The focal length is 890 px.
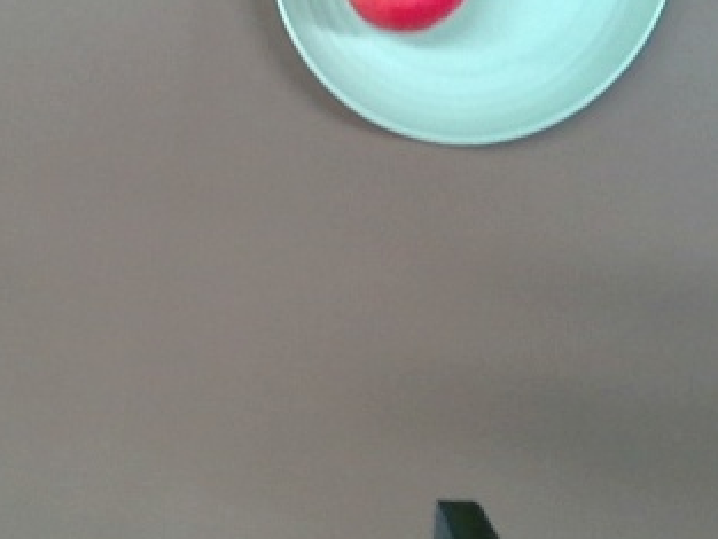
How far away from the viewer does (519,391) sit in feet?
1.93

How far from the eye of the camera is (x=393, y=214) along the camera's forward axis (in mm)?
556

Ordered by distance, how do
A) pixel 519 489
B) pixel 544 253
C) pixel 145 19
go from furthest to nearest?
pixel 519 489
pixel 544 253
pixel 145 19

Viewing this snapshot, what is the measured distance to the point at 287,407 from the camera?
589 millimetres

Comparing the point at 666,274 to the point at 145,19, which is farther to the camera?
the point at 666,274

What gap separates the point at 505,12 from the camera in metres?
0.52

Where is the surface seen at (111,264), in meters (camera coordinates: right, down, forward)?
(-0.160, -0.003, 0.561)

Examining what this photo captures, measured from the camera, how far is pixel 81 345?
0.57 m

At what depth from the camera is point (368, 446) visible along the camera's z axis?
23.48 inches

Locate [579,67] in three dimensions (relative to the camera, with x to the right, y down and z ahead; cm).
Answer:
(12.6, -11.7, 52.5)

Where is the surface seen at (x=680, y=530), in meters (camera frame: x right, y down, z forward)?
(0.202, 0.166, 0.612)

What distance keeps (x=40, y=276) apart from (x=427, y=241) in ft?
0.82

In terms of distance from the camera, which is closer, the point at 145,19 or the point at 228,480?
the point at 145,19

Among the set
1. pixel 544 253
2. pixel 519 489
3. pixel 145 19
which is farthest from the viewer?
pixel 519 489

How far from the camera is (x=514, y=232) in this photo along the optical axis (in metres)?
0.56

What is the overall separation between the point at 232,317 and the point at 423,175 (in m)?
0.15

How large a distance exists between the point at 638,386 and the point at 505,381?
0.08 m

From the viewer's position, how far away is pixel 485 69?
527 millimetres

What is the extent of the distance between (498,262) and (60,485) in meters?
0.33

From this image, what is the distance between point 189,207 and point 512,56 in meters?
0.22

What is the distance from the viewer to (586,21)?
520 mm

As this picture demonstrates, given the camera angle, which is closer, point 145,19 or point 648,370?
point 145,19
